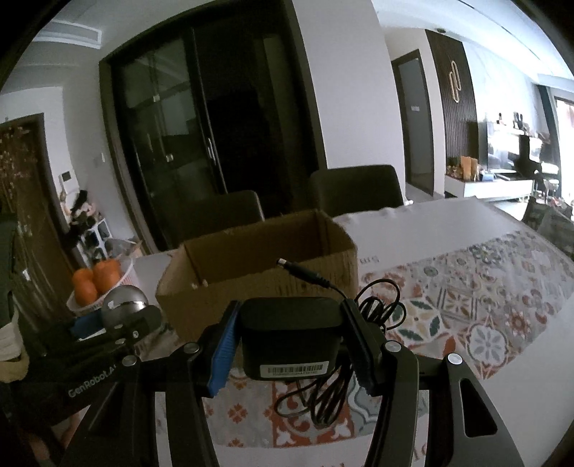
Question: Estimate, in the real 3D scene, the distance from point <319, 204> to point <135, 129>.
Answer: 157 centimetres

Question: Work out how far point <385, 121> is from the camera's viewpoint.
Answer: 125 centimetres

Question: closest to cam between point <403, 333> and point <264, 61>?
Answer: Point <403, 333>

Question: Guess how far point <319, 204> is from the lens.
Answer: 84 centimetres

